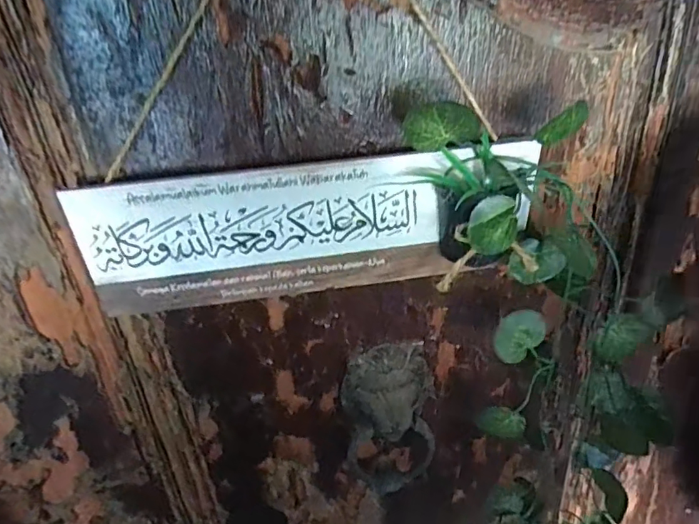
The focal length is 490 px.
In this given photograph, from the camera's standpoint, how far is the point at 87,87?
0.778ft

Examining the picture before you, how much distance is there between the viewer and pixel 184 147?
0.258m

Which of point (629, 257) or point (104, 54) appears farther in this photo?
point (629, 257)

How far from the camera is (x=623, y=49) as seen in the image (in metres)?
0.268

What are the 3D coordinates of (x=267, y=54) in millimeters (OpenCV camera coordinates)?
(-40, -102, 242)

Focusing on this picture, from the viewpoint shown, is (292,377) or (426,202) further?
(292,377)

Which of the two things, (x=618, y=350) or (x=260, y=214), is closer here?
(x=260, y=214)

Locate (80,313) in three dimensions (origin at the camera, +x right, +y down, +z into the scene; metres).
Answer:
(-0.160, 0.031, 0.293)

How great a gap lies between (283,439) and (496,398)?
0.527ft

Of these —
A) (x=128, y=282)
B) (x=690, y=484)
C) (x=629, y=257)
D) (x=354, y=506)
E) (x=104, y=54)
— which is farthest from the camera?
(x=690, y=484)

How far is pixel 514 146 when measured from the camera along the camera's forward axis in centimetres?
26.9

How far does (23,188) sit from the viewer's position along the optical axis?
25.4 centimetres

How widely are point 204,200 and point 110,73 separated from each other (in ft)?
0.239

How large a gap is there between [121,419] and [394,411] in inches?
7.12

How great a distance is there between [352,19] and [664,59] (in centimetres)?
17.8

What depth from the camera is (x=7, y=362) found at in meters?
0.295

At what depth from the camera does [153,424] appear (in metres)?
0.338

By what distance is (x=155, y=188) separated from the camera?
24.8cm

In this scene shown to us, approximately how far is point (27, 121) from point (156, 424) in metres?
0.206

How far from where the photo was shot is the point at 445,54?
25.4 centimetres

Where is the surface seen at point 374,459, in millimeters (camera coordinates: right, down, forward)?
(19, 153, 383)

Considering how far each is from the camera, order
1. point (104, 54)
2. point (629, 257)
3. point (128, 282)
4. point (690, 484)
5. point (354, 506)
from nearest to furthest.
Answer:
point (104, 54) → point (128, 282) → point (629, 257) → point (354, 506) → point (690, 484)

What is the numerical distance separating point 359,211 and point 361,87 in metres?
0.065
